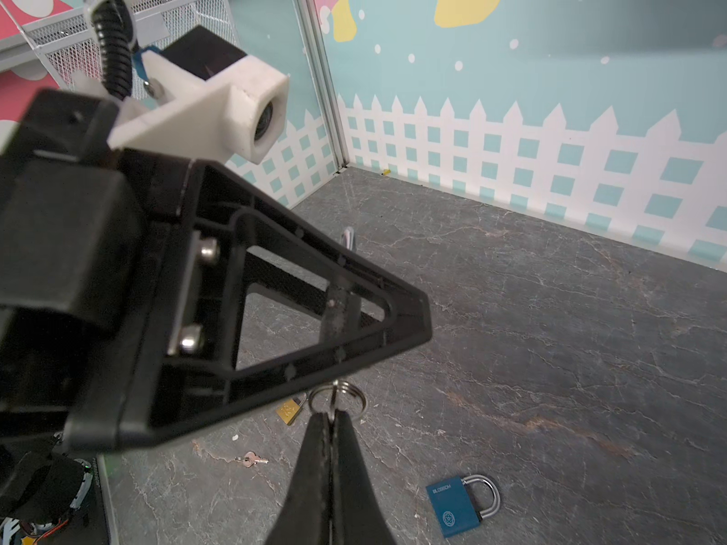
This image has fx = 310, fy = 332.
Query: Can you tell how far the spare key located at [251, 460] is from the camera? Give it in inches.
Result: 14.4
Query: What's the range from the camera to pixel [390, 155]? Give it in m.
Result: 0.757
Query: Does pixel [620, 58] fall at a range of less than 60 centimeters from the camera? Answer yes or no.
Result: Yes.
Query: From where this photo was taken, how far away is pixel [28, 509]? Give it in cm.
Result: 29.2
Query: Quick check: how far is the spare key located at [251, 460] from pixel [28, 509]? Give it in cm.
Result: 22.7
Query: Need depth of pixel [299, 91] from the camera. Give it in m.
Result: 0.715
